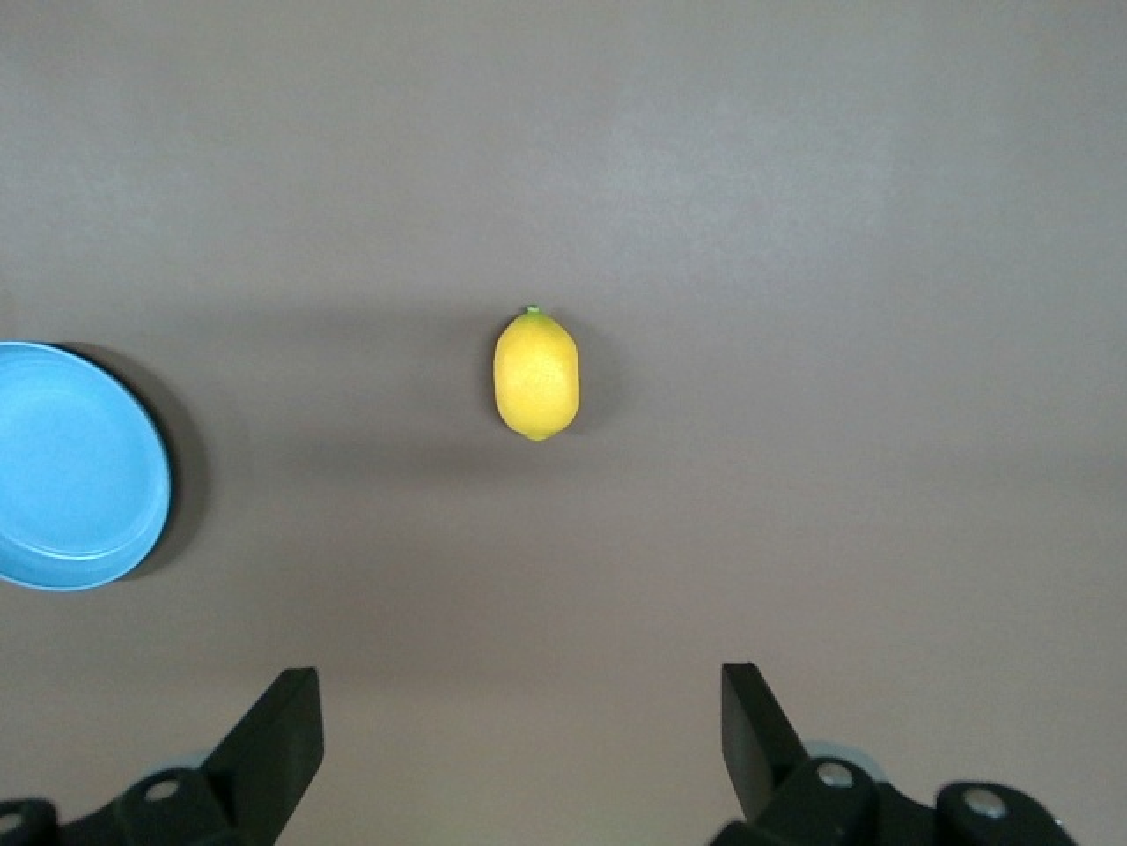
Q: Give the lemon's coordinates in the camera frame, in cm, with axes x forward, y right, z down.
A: [45.7, -2.2, -4.6]
